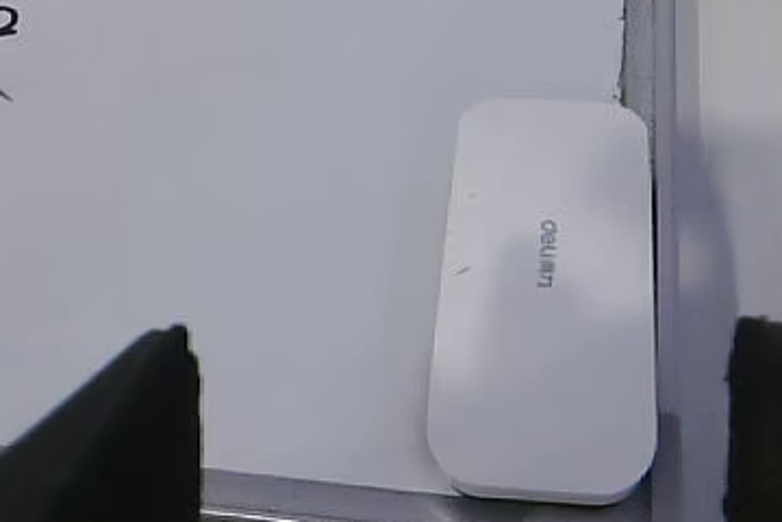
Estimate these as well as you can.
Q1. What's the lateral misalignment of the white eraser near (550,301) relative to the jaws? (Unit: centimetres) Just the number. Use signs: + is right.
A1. +2.9

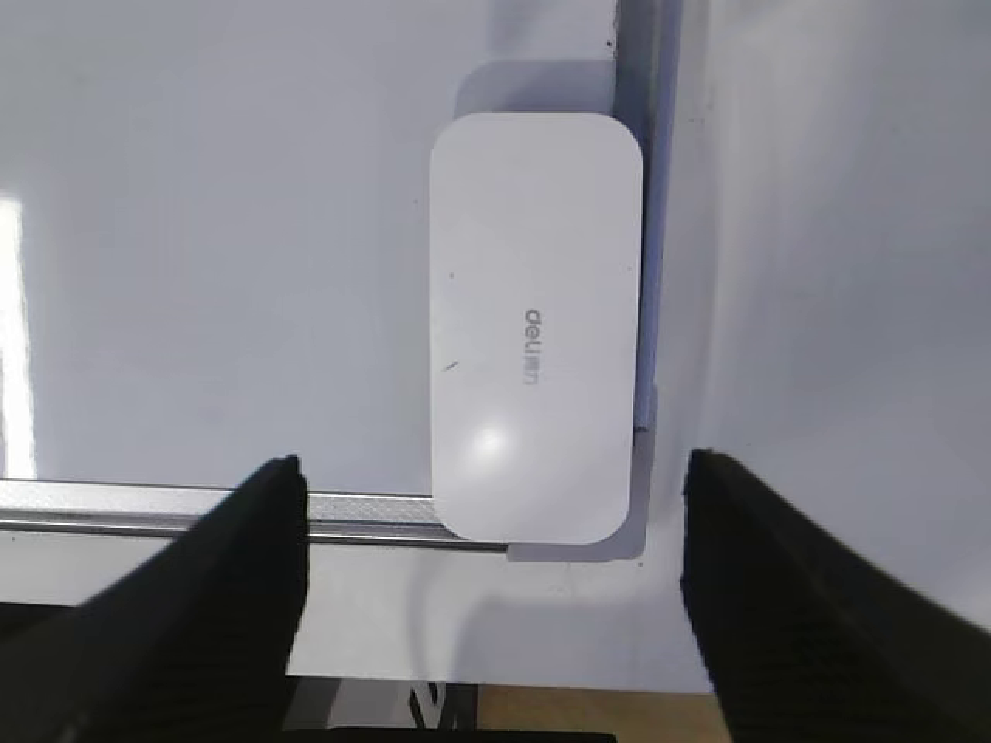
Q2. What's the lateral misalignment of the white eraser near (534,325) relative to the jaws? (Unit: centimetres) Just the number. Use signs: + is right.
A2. +1.5

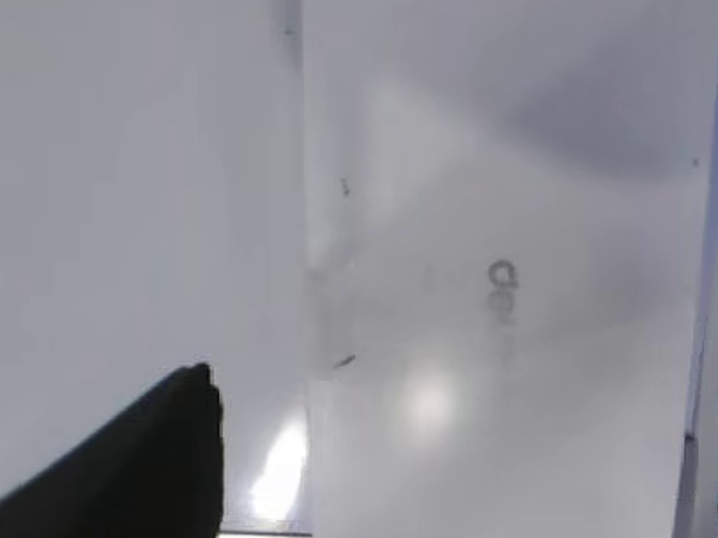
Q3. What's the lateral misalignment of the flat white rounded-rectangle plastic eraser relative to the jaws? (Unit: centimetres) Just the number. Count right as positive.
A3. +0.7

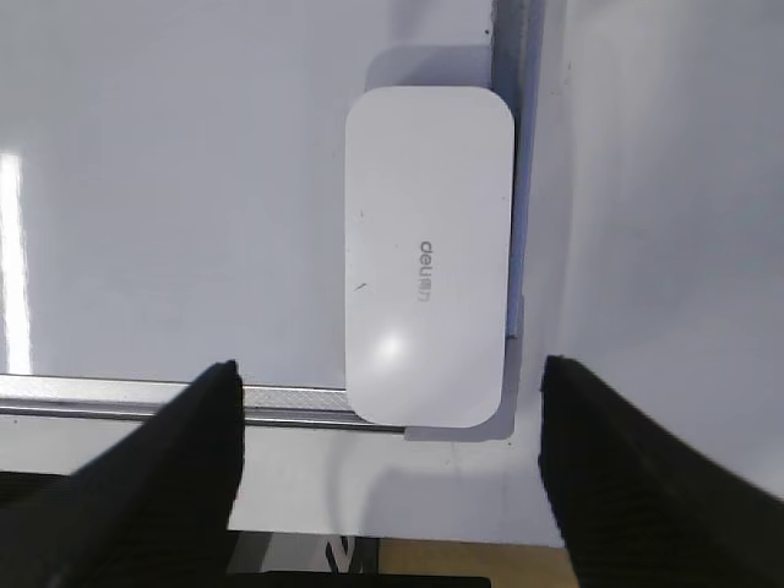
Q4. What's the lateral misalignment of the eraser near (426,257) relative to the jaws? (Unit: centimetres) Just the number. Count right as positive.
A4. +1.6

